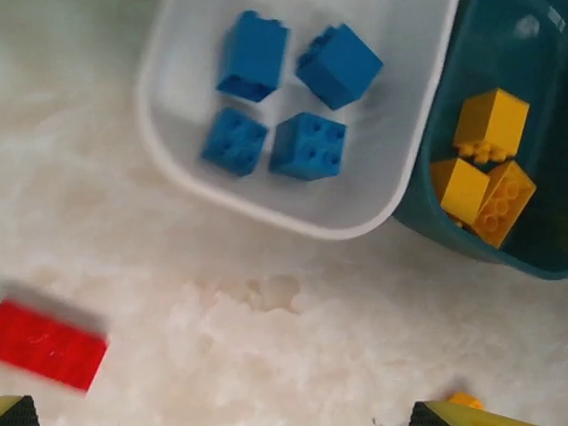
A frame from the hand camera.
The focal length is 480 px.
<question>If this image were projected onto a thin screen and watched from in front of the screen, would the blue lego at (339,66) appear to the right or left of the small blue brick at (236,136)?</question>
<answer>Right</answer>
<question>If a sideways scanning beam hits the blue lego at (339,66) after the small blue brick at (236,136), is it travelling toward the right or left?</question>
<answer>Right</answer>
